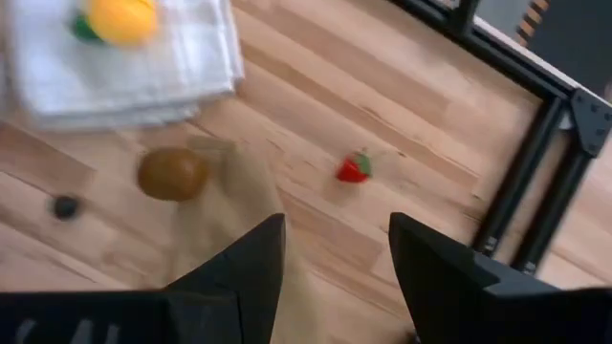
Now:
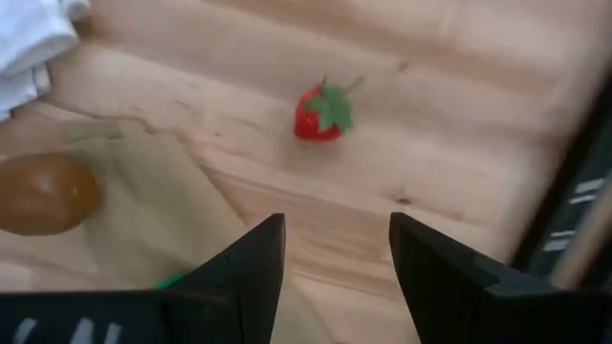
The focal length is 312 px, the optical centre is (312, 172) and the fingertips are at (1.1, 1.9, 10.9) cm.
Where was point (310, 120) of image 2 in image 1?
[353, 167]
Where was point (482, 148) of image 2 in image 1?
[436, 209]
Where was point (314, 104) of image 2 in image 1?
[356, 159]
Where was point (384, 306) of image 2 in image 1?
[367, 309]
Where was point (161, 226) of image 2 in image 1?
[235, 215]
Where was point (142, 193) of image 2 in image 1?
[230, 191]
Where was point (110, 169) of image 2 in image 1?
[215, 170]
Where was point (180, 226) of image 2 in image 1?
[249, 218]
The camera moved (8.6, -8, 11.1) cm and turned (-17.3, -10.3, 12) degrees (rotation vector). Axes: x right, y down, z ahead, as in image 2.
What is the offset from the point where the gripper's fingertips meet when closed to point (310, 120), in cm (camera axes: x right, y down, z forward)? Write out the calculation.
Same point in image 1: (353, 167)
Lens distortion: small
With the camera's turn undone = (353, 167) rotated by (17.3, 10.3, -12) degrees = (404, 52)
Shift in x = 404 - 310 = 94 px
Pixels from centre = 404 - 312 = 92 px
Depth = (focal length * move right - pixels from centre * move ahead) / shift = (312 * 8.6 - 92 * 11.1) / 94 = (2683.2 - 1021.2) / 94 = 1662 / 94 = 17.7 cm
Right of the camera = (x - centre x) * depth / focal length = (310 - 312) * 17.7 / 312 = -0.1 cm
Down from the camera = (y - centre y) * depth / focal length = (120 - 172) * 17.7 / 312 = -2.9 cm
Offset = (right, down, depth) - fingertips = (-0.1, -2.9, 17.7) - (1.1, 1.9, 10.9) = (-1.2, -4.8, 6.8) cm
If I closed now, would that point be between the fingertips? no
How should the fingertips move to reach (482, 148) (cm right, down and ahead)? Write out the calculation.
Same point in image 1: (436, 209)
Lens distortion: small
With the camera's turn undone = (436, 209) rotated by (17.3, 10.3, -12) degrees = (506, 77)
Shift in y = 77 - 148 = -71 px
Pixels from centre = 77 - 172 = -95 px
Depth = (focal length * move down - pixels from centre * move ahead) / shift = (312 * (-8) - (-95) * 11.1) / (-71) = (-2496 - (-1054.5)) / (-71) = -1441.5 / (-71) = 20.3 cm
Right of the camera = (x - centre x) * depth / focal length = (482 - 312) * 20.3 / 312 = 11.1 cm
Down from the camera = (y - centre y) * depth / focal length = (148 - 172) * 20.3 / 312 = -1.6 cm
Offset = (right, down, depth) - fingertips = (11.1, -1.6, 20.3) - (1.1, 1.9, 10.9) = (10.0, -3.5, 9.4) cm
If I closed now, would that point be between the fingertips? no
